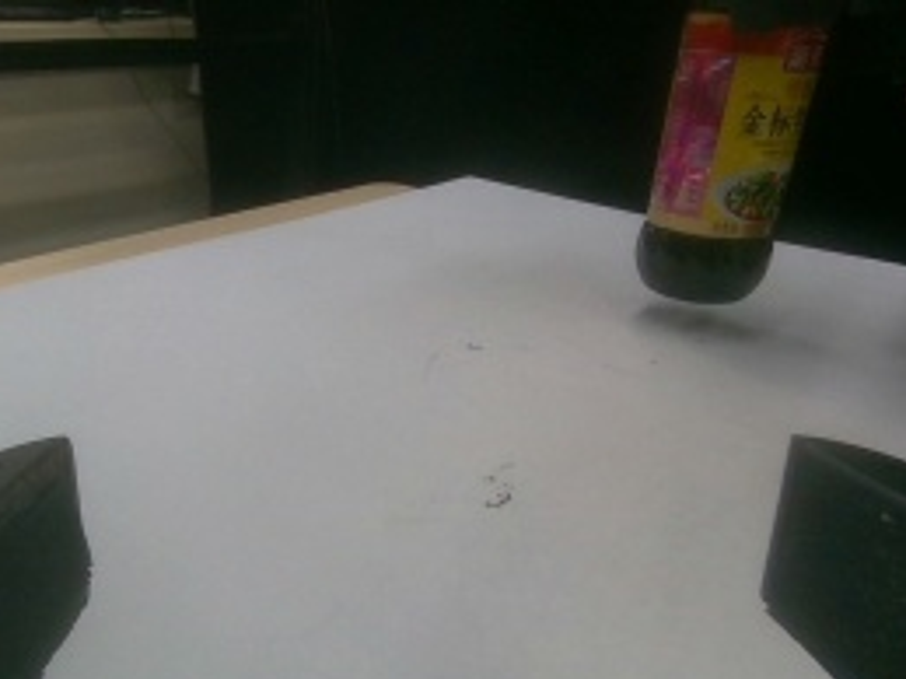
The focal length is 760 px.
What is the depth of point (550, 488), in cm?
27.3
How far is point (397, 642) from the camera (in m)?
0.207
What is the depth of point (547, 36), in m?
0.925
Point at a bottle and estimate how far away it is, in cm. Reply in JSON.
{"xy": [750, 43], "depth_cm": 32.8}
